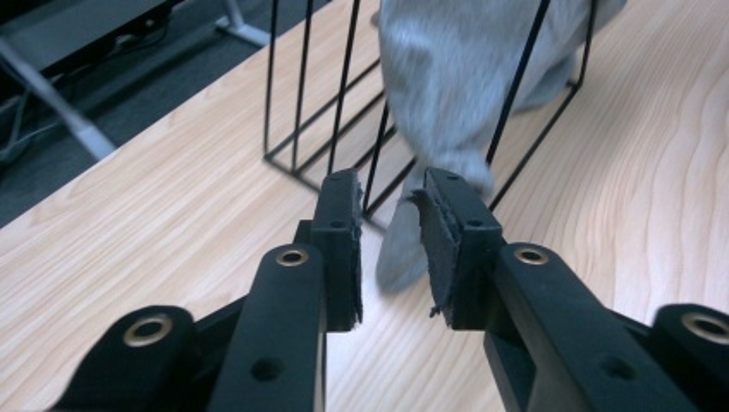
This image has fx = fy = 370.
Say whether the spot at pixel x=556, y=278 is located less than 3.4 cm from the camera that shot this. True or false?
false

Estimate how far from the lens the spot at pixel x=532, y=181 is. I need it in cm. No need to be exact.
about 25 cm

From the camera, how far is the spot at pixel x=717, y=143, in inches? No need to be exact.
about 10 in

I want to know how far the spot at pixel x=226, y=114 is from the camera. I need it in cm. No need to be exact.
about 32 cm

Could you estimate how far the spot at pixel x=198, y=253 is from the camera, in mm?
about 242 mm

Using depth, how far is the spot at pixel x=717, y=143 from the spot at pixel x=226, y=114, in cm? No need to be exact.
about 36 cm

